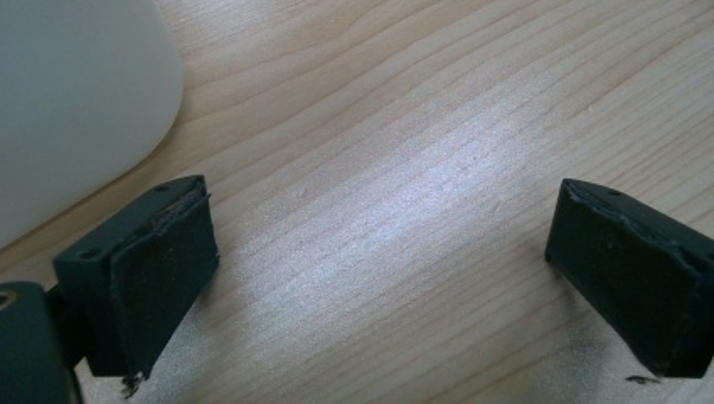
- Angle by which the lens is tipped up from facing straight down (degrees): 21
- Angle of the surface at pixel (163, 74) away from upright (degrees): 4
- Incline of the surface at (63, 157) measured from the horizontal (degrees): 90
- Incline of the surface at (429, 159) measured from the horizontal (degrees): 0
